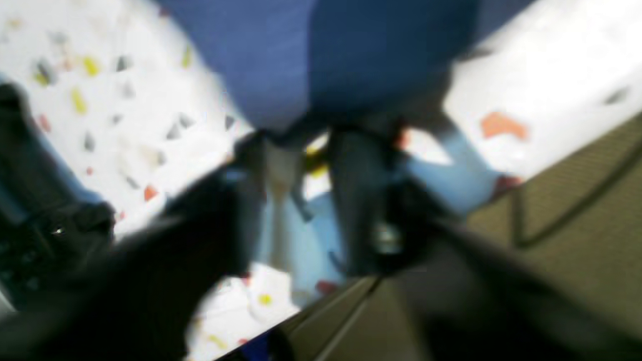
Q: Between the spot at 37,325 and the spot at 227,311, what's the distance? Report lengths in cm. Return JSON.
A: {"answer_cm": 13.1}
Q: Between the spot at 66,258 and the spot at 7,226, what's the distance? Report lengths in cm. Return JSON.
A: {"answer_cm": 3.2}
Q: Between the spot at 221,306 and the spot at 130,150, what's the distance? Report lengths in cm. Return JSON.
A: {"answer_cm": 8.8}
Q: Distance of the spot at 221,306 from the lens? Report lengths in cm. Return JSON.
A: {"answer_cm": 17.2}
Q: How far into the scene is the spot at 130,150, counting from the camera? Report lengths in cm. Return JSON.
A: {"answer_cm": 14.6}
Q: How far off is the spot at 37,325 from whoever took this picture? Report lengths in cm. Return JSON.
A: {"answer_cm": 5.0}
